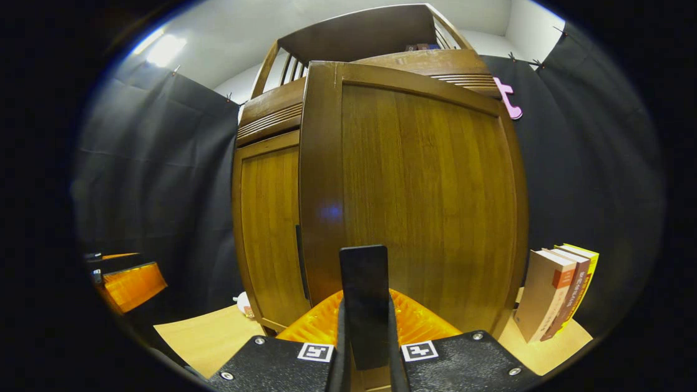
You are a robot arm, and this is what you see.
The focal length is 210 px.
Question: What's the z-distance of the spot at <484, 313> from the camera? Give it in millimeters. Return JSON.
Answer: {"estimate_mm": 183}

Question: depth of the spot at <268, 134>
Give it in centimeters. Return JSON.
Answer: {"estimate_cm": 39.6}

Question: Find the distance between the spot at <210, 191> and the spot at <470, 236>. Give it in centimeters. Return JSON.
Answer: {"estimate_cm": 127.5}

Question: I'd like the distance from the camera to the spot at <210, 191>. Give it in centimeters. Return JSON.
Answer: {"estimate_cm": 100.4}

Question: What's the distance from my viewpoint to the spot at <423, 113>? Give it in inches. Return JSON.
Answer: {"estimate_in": 7.1}

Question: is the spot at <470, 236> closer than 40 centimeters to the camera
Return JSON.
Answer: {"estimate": true}

